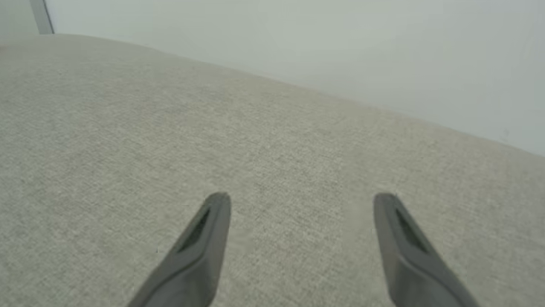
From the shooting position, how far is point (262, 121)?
284mm

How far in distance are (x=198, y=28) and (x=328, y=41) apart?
0.25m

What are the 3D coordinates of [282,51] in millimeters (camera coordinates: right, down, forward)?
(17, -153, 563)

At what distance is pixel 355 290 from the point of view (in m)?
0.14

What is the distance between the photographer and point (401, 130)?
289 millimetres

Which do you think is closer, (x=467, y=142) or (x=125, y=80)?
(x=467, y=142)

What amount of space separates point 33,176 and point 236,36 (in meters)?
0.45

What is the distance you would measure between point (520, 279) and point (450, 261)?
0.03 m

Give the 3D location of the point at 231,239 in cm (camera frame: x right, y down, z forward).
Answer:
(-1.9, 4.0, 16.9)

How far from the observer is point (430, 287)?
0.232 ft

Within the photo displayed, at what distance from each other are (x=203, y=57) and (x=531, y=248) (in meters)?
0.60

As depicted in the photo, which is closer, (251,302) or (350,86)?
(251,302)

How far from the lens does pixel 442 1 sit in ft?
1.35

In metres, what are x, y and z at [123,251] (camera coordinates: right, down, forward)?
(-0.066, 0.043, 0.163)

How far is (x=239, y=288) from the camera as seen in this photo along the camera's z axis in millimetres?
145

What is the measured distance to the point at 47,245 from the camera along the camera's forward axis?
6.51 inches

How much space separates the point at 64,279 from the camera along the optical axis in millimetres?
150

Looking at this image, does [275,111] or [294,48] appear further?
[294,48]

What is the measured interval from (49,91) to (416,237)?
33.1 centimetres

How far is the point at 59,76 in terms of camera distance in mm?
355

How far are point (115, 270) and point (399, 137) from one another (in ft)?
0.70

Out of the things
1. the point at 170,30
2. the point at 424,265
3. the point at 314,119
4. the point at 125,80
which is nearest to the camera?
the point at 424,265

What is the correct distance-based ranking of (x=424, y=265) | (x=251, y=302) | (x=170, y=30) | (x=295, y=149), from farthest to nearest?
(x=170, y=30) → (x=295, y=149) → (x=251, y=302) → (x=424, y=265)
